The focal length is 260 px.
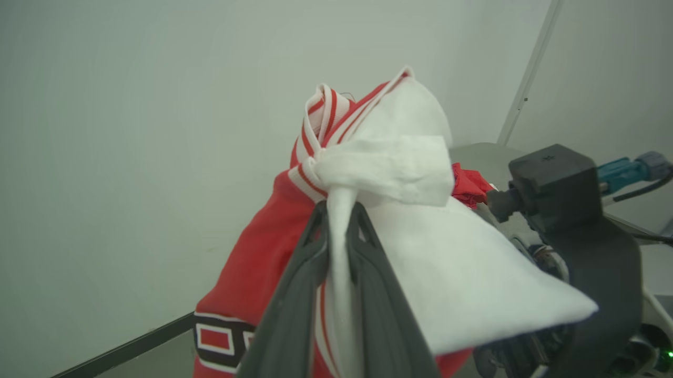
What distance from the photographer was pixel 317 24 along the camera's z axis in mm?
491

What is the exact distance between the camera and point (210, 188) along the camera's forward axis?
1.617ft

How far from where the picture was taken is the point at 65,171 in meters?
0.335

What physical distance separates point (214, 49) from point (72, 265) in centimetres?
41.6

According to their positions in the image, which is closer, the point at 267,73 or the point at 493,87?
the point at 267,73

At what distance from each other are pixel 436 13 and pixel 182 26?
0.666 meters

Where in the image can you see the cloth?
(421, 157)

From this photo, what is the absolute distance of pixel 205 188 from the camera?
19.18 inches

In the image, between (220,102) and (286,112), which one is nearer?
(220,102)

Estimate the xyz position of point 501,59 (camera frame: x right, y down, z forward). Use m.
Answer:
(0.680, -0.592, 1.023)

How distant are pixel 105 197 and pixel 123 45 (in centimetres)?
22.3

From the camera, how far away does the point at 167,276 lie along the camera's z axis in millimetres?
511

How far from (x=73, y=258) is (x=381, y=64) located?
2.446ft

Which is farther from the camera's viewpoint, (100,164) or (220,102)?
(220,102)

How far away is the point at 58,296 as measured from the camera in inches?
15.29

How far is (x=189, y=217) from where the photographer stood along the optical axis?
489 mm

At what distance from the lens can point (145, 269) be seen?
1.554 feet

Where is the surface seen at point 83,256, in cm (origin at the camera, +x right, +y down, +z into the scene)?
(-41.2, 9.0, 39.3)
